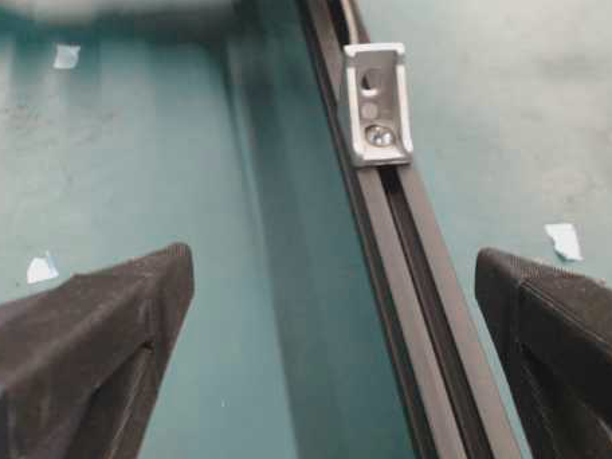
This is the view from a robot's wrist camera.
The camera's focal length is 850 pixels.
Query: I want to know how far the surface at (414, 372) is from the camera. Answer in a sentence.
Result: The depth is 19.9 cm.
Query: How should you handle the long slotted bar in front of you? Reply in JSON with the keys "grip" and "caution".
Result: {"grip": "close the jaws across its two long sides", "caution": "keep clear of the part attached on top and lift slowly, since the bar extends out of view"}
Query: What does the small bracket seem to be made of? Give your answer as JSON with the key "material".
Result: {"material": "metal"}
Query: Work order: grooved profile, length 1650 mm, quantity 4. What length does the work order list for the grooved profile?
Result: The work order lists a length of 1650 mm.
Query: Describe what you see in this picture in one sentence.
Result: Between two dark gripper fingers, a long grooved bar with a small silver bracket screwed onto it lies on a worn green surface with a few pale scraps on it.
